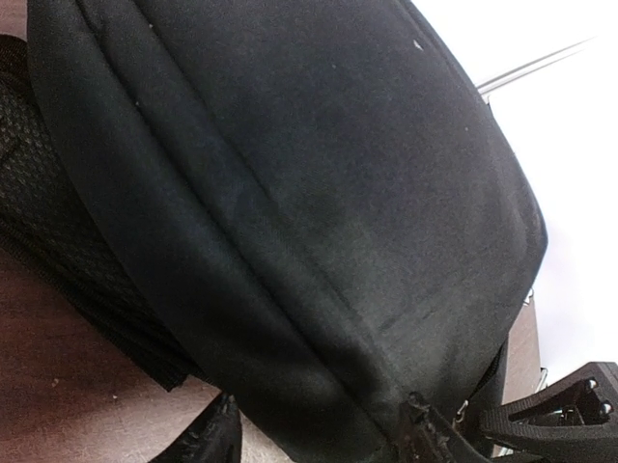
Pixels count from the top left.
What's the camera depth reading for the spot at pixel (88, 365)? 11.4 cm
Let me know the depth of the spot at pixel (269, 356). 9.3 cm
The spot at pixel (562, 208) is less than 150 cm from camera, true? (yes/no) yes
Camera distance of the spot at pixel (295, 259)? 9.0 cm
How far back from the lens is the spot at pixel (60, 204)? 10.6 cm
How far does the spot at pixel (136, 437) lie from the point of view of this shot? 11.8 cm
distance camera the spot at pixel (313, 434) 10.1 cm
